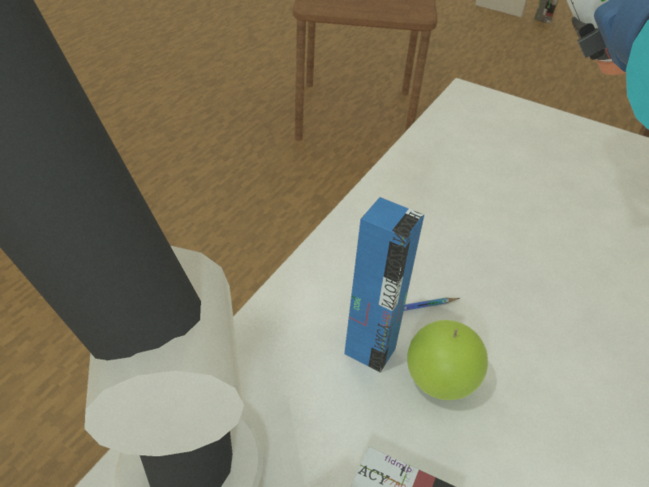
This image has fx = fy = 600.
How far is the box at (381, 281) from where the picture was taken? Answer in cm. Round it.
53 cm

More than 47 cm between the camera and the spot at (10, 41)? Answer yes or no.
no

From the camera, how far is the spot at (199, 335)? Answer in cm. Round it.
36 cm

Tell me the distance between the camera and the spot at (381, 332). Answer in cm. Round it.
57 cm

